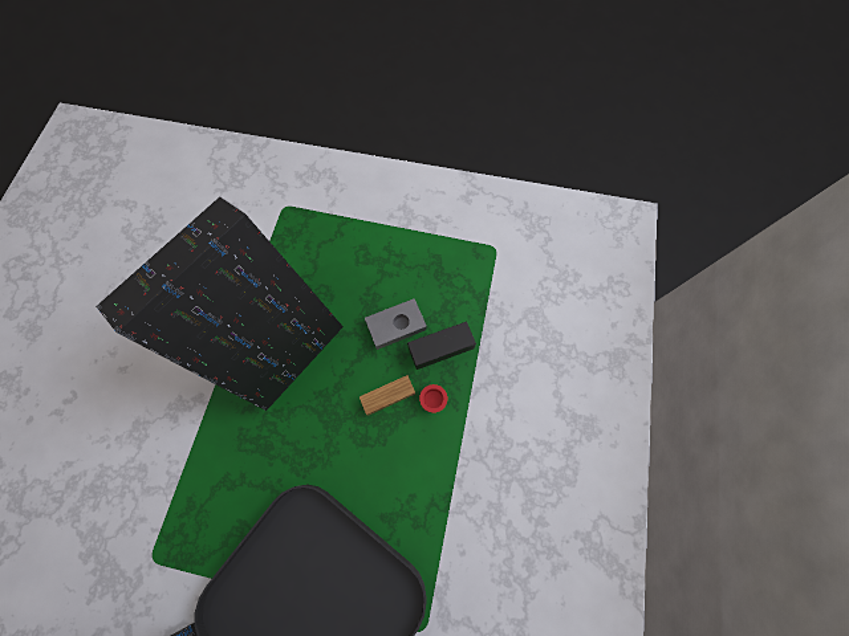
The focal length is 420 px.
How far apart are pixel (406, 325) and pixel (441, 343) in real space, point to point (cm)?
5.9
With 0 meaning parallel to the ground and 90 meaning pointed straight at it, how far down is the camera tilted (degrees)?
72
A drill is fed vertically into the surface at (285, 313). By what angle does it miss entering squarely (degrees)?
72
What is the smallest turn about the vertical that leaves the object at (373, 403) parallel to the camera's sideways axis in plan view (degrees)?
24
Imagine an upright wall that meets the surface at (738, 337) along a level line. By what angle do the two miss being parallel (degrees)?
0
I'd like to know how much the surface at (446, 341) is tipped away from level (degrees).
0
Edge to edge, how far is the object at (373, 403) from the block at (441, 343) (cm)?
1.4
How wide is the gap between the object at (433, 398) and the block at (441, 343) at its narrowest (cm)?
2.6
